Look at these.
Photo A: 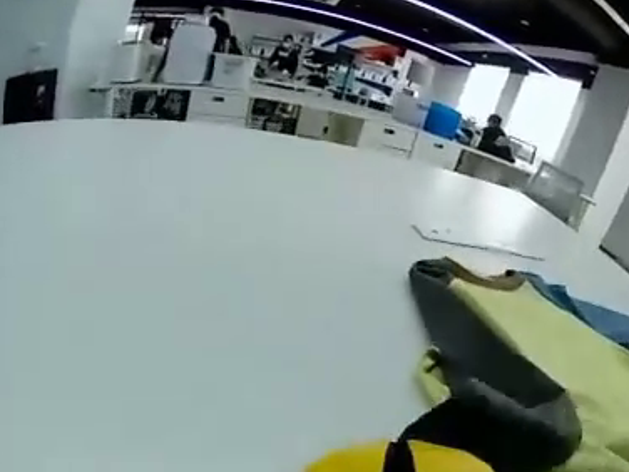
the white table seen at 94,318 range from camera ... 23.7 cm
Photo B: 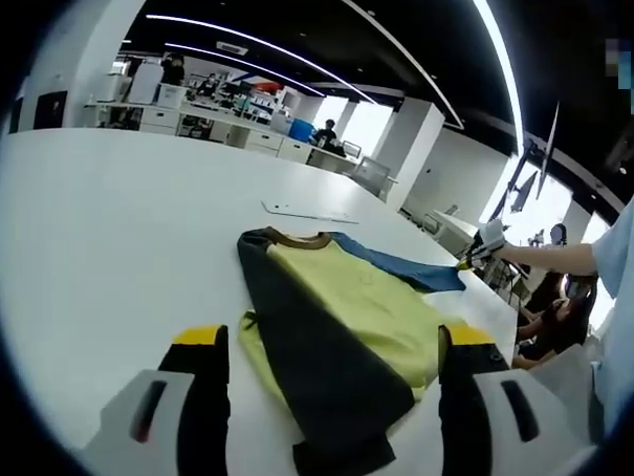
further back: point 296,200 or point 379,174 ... point 379,174
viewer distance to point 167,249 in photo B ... 24.8 cm
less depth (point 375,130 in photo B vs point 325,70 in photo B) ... point 325,70 in photo B
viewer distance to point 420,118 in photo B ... 355.6 cm
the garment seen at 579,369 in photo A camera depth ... 27.5 cm
